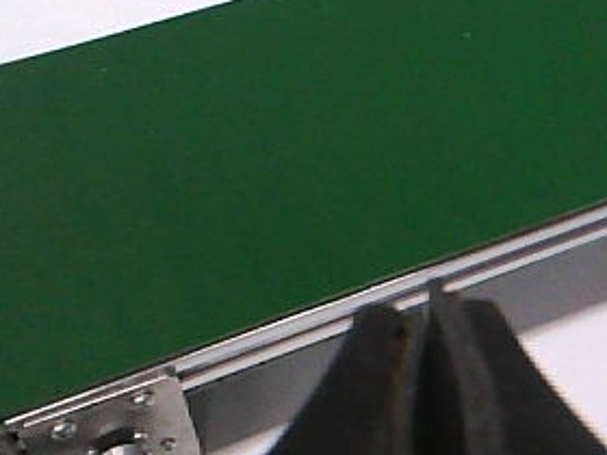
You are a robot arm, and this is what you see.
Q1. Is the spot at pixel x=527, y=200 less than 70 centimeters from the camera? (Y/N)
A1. Y

